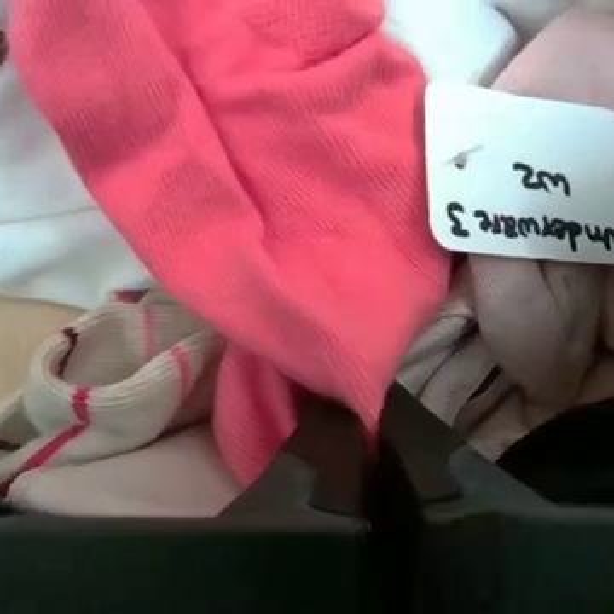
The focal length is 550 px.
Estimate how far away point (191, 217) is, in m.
0.098
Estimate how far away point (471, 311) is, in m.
0.112
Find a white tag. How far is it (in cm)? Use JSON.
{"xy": [529, 174], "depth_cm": 11.2}
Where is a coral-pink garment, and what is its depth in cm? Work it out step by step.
Location: (251, 188)
Opposite edges: (134, 245), (423, 89)
Apparent size = sqrt((423 - 134)^2 + (245 - 89)^2) = 328 px
Real size: about 6.4 cm
Depth = focal length * real size / apparent size = 550 * 6.4 / 328 = 10.7 cm
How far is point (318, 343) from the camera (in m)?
0.092
